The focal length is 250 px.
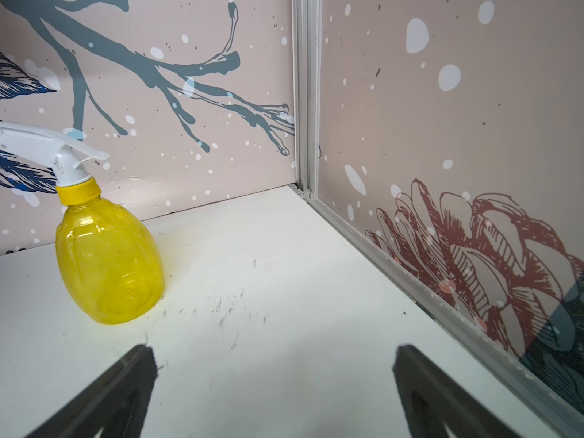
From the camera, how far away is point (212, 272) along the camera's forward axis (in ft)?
1.04

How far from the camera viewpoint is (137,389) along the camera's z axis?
8.2 cm

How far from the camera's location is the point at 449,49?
0.851 feet

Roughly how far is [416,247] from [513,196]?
13.3 centimetres

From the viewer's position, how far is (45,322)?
0.25 metres

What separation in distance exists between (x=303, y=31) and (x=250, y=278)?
0.41 m

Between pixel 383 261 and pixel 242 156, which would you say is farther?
pixel 242 156

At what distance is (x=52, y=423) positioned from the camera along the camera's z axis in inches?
2.23

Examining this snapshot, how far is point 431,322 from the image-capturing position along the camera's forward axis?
0.841 ft

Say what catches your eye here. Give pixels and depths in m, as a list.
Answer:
- yellow spray bottle (110,261): 0.221 m

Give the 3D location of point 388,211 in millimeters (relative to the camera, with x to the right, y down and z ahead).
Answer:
(148, -11, 392)

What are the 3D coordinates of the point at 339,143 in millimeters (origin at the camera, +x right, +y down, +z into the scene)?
(86, -130, 461)

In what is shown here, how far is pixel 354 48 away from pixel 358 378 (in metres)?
0.40

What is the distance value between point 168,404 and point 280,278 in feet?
0.52

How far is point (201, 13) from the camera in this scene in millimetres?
397

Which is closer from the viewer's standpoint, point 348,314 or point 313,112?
point 348,314

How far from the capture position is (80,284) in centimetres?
21.9

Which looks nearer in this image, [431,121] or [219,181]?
[431,121]
